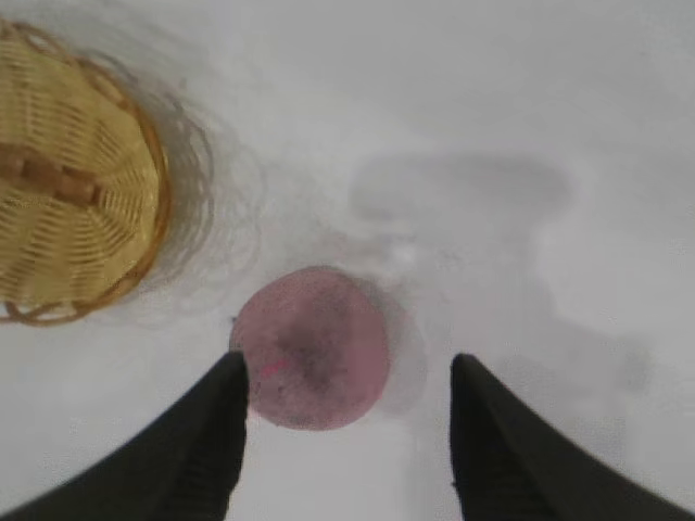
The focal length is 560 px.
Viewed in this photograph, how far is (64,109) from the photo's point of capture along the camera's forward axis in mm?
272

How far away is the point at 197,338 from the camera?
27.7cm

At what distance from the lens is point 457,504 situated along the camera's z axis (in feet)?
0.828

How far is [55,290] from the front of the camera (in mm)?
276

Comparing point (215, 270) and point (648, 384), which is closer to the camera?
point (648, 384)

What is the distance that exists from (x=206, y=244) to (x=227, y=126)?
0.059 meters

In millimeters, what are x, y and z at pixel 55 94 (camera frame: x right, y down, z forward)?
(-142, -74, 270)

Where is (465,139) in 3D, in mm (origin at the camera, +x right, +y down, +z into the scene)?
(52, -49, 252)

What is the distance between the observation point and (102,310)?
28.7cm

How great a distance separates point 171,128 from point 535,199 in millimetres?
179

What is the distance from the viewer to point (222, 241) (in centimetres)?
27.5

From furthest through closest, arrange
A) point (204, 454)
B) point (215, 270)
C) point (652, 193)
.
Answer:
point (215, 270), point (652, 193), point (204, 454)

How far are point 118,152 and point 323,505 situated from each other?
0.194 meters

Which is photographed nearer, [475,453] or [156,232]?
[475,453]

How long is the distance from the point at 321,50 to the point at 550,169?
119 mm

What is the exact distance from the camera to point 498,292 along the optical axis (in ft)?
0.815

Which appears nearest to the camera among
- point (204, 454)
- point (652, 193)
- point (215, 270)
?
point (204, 454)

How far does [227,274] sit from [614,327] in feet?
0.582

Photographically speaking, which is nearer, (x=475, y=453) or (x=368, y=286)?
(x=475, y=453)

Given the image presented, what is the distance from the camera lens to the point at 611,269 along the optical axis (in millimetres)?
239

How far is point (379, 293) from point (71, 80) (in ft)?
0.572

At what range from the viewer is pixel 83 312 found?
26.6cm

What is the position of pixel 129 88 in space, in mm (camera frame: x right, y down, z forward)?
(-113, -82, 286)
